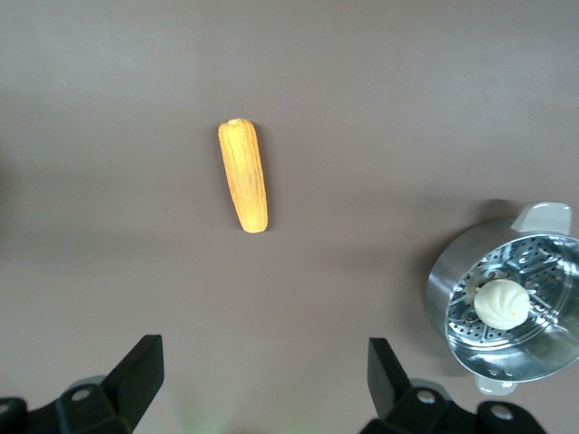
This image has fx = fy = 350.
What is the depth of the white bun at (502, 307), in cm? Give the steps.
True size ≈ 7.5 cm
Edges: (502, 279), (502, 329)
Size in pixels = 329 - 279 = 50 px
Depth = focal length × true size / size in pixels = 350 × 7.5 / 50 = 52.5 cm
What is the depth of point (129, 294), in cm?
55.5
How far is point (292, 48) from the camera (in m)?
0.454
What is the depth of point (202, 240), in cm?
53.1
